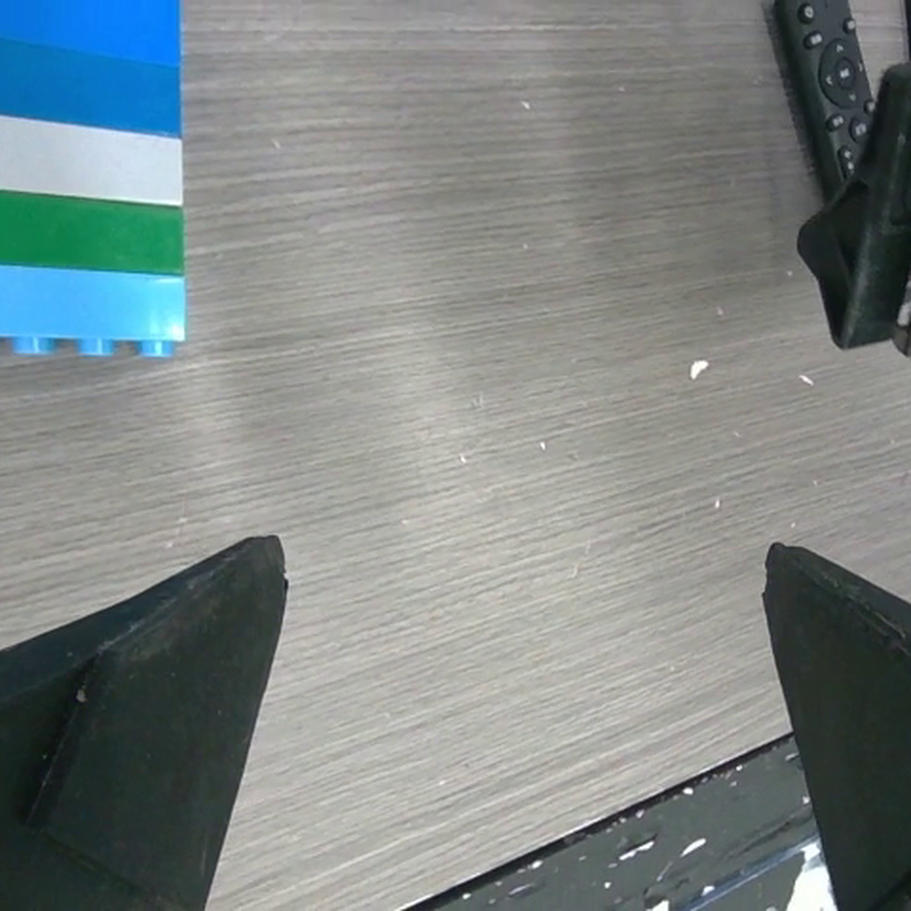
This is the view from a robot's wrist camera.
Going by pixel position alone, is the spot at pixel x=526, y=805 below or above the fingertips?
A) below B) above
A
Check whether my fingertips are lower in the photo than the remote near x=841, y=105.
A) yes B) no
A
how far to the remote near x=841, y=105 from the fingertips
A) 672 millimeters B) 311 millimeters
B
